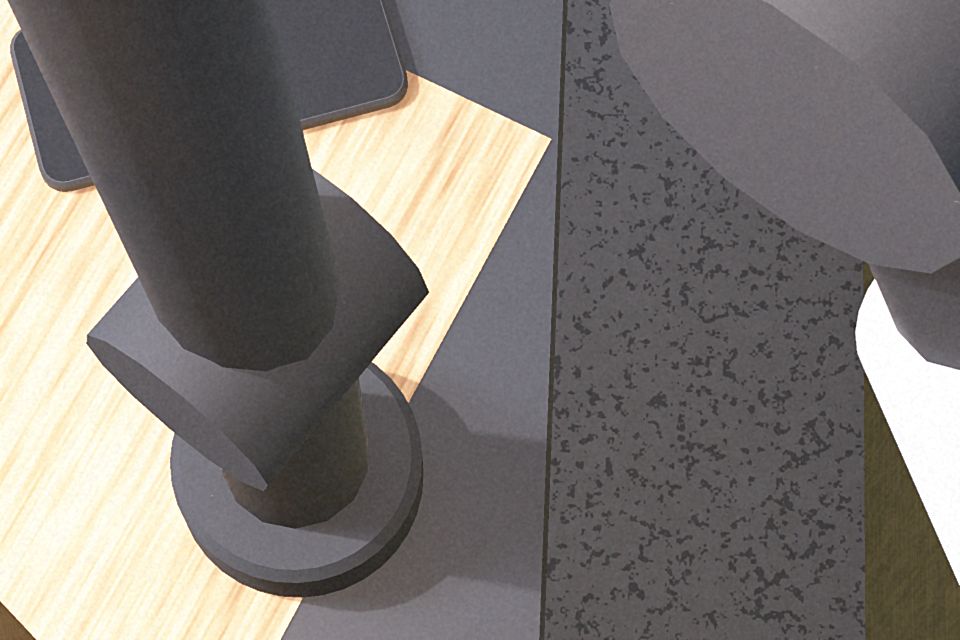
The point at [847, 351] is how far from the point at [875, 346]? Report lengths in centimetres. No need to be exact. Measured in 3D, the distance from the point at [875, 346] to the point at [847, 351] is 122 cm.
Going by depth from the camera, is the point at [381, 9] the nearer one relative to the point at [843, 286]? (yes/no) yes
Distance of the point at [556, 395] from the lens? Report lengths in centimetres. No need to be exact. From the lens, the point at [556, 395] is about 163 cm away.
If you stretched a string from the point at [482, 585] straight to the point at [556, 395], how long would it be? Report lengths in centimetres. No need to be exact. Straight-line distance, the point at [482, 585] to the point at [556, 395]: 73 cm.
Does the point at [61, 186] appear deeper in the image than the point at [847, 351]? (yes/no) no
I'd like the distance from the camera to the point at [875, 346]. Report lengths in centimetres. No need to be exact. The camera is separated from the point at [875, 346] by 44 cm.
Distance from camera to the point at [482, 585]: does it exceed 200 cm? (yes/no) no
